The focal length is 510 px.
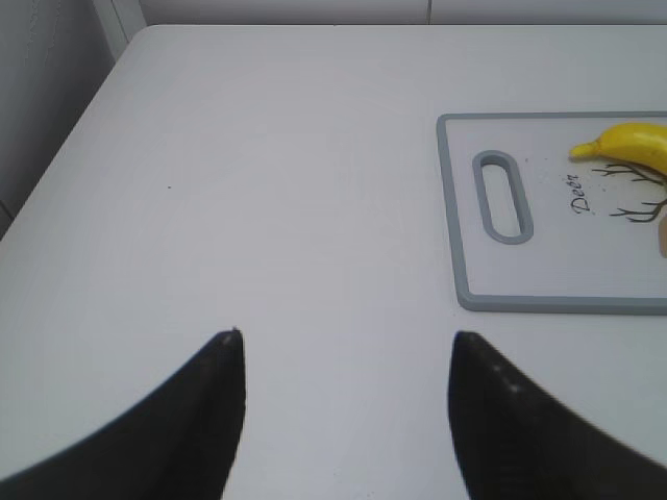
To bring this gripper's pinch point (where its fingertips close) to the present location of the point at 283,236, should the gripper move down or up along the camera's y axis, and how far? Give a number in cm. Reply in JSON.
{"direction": "up", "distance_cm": 3.1}

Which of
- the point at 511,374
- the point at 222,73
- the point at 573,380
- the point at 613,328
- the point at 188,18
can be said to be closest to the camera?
the point at 511,374

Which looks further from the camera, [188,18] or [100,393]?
[188,18]

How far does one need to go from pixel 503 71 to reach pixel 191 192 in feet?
1.192

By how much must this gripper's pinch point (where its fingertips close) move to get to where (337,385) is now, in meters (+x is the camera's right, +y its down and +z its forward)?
(-0.002, 0.069, 0.224)

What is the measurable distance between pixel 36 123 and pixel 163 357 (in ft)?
1.153

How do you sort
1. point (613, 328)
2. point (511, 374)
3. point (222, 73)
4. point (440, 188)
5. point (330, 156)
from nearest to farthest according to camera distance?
point (511, 374)
point (613, 328)
point (440, 188)
point (330, 156)
point (222, 73)

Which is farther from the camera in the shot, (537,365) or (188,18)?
(188,18)

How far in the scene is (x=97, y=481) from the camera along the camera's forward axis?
0.206 ft

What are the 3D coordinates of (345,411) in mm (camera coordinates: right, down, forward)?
(6, 114, 332)

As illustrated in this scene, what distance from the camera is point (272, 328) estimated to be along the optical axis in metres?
0.374

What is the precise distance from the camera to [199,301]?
15.41 inches

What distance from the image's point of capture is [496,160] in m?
0.474

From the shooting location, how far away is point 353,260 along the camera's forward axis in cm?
41.1

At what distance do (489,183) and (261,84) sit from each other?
28.1 cm

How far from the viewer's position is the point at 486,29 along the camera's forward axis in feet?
2.062

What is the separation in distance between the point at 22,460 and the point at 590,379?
14.38 inches

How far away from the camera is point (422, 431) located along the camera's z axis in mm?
322

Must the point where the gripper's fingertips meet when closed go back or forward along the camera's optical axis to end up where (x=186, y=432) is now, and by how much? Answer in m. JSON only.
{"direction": "back", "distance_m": 0.041}

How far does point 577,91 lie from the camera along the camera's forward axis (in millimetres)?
540

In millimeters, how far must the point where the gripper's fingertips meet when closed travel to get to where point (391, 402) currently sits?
231

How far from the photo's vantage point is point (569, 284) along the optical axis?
1.256 feet

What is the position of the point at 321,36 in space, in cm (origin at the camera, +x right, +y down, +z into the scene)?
(-1.9, -24.7, 64.0)

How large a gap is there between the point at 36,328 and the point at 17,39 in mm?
324

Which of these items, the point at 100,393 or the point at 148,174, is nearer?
the point at 100,393

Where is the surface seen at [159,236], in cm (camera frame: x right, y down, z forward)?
(-15.0, 0.1, 43.6)

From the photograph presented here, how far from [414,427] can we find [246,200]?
0.796 ft
